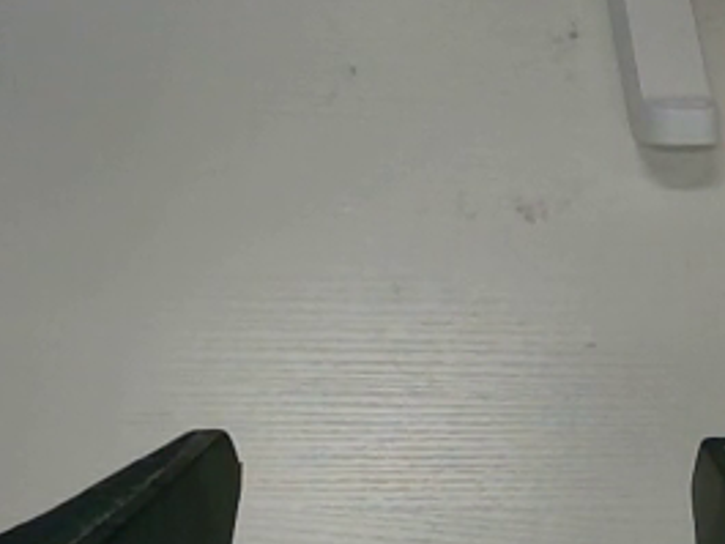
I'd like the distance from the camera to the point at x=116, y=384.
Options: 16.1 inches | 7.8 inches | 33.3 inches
16.1 inches
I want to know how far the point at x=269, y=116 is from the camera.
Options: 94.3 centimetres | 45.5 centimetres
45.5 centimetres
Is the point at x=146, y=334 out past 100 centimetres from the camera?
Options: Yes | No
No
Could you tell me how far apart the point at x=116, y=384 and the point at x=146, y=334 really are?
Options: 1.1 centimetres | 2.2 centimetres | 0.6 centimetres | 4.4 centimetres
2.2 centimetres
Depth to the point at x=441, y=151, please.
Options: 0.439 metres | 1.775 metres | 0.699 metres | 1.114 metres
0.439 metres
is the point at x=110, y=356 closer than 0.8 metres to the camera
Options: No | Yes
Yes
